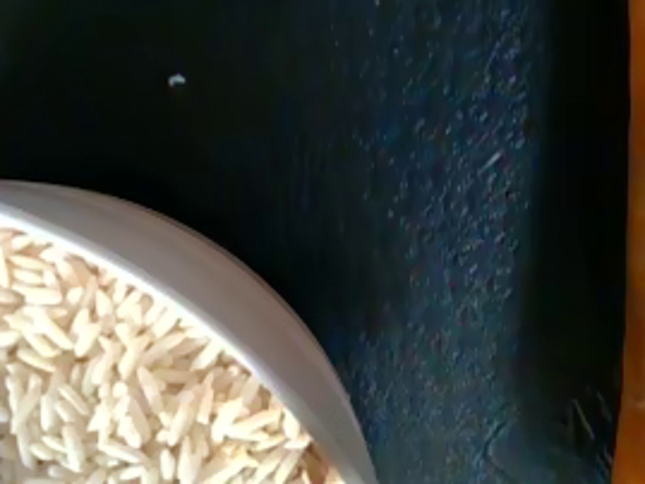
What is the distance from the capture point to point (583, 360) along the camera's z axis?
0.121m

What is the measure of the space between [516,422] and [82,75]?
87 millimetres

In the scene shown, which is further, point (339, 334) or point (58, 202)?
point (339, 334)

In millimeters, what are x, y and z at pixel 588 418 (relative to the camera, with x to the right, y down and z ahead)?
(44, 29, 123)

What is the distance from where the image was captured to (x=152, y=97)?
11.9cm

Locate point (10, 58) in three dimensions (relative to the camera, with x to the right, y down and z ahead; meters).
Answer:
(-0.046, -0.027, 0.121)

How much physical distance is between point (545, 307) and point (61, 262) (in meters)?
0.071

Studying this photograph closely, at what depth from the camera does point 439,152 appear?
115 millimetres

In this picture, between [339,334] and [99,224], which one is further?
[339,334]

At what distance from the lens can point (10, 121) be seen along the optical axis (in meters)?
0.124

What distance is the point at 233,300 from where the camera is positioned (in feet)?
0.323

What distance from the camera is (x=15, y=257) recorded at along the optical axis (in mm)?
110

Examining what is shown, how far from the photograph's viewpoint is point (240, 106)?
11.8 cm

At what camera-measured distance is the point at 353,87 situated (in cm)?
11.5

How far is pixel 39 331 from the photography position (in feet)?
0.359

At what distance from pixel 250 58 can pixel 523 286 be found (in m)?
0.054

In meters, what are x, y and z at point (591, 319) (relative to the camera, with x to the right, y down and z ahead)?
(0.042, 0.012, 0.119)

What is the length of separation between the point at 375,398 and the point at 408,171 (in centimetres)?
3.9

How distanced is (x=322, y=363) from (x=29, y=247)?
4.3 cm
